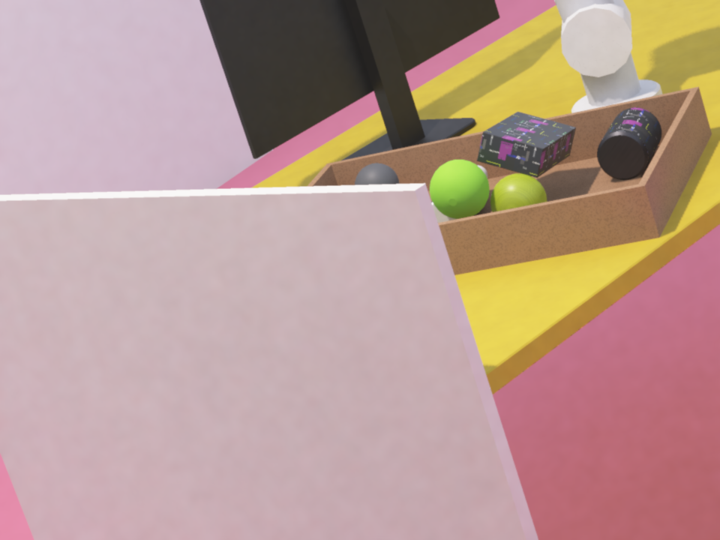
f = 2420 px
What's the as-the-crow-flies distance from the can at (x=629, y=144) to the box at (x=526, y=144)? (Unit: m)
Close to 0.16 m.
What's the as-the-crow-flies distance from point (x=463, y=188) to the monitor at (x=336, y=62)? (Unit: m)
Close to 0.60 m.
What's the as-the-crow-flies distance from point (x=355, y=118) to point (x=409, y=47)? (Unit: m)
Close to 3.07 m.
